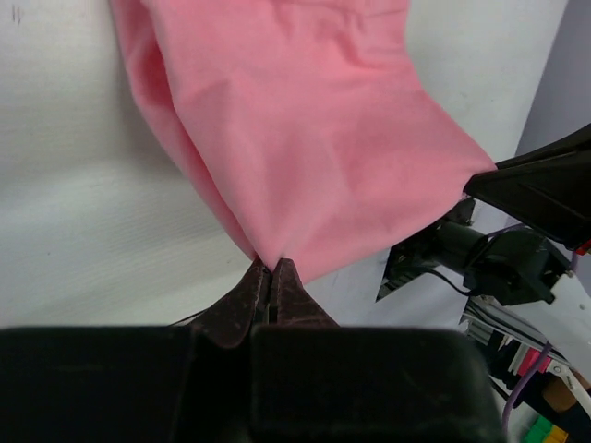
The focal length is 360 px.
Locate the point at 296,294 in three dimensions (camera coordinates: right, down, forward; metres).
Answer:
(0.002, 0.020, 0.102)

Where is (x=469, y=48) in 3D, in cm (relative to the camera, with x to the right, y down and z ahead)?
(19.7, -19.2, 39.0)

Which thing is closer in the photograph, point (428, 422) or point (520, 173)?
point (428, 422)

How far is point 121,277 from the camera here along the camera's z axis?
0.768 feet

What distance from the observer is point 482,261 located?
43.3 centimetres

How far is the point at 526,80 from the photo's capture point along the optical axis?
523 millimetres

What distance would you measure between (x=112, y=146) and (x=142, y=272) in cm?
8.7

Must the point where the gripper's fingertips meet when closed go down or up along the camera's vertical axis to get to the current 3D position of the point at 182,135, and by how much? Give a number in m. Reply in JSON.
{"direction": "up", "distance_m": 0.063}

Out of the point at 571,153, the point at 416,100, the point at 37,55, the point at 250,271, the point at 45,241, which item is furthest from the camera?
the point at 416,100

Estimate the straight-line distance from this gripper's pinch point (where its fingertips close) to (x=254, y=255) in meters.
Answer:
0.010

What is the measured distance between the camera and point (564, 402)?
1425mm

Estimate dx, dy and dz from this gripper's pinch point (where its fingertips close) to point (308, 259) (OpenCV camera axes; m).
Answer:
(0.014, -0.001, 0.014)

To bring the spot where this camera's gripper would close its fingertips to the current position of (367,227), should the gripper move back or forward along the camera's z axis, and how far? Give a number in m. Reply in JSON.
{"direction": "forward", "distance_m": 0.059}

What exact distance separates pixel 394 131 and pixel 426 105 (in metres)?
0.044

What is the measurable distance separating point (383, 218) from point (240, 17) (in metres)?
0.143

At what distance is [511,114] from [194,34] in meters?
0.522

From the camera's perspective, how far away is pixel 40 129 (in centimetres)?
17.4

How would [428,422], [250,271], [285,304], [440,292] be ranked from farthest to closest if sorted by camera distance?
[440,292], [250,271], [285,304], [428,422]

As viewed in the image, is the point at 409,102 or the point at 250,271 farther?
the point at 409,102

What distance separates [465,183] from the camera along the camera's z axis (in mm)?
263

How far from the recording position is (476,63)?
0.413m

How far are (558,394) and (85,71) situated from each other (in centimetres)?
188.0

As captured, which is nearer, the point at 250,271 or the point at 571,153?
the point at 250,271

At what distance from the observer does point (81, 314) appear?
226mm

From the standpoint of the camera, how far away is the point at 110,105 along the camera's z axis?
0.623 feet

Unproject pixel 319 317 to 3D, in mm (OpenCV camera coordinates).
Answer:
(7, 22, 86)

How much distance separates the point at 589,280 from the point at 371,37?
0.649m
